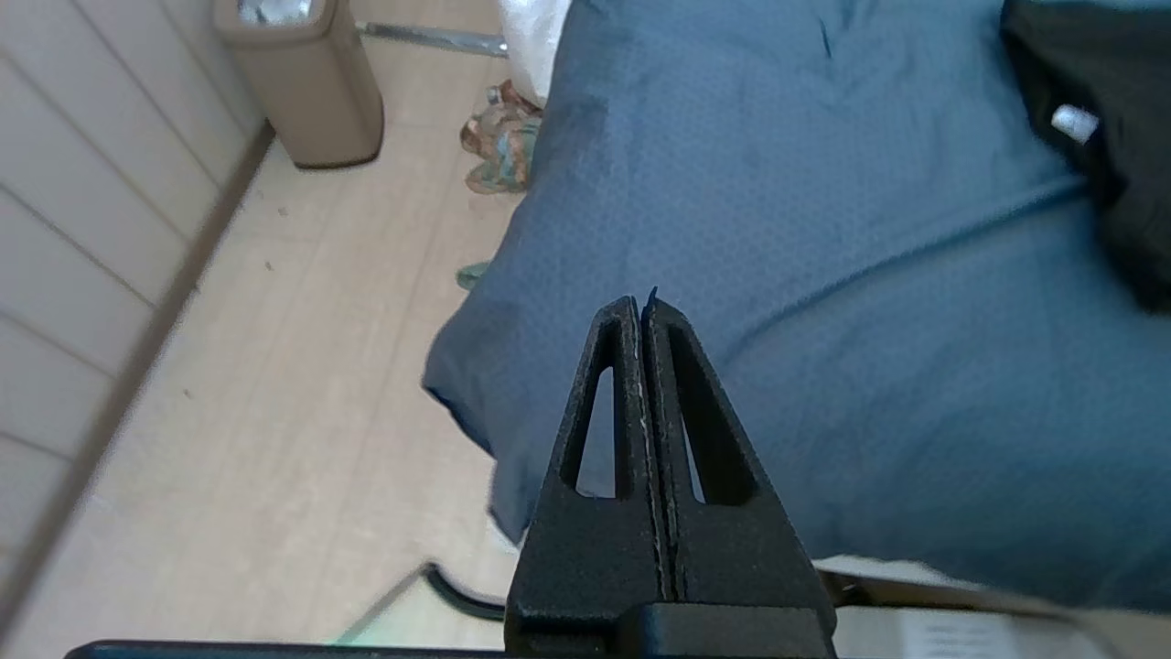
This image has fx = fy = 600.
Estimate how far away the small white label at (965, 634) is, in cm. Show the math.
Actual size ≈ 10.3 cm
Edge pixels: (902, 634), (1013, 634)
Apparent size = 1013 - 902 = 111 px
Distance = focal length · actual size / apparent size = 600 · 10.3 / 111 = 55.7 cm
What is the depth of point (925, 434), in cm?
33.3
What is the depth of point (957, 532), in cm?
38.8
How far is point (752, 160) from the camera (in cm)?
35.5
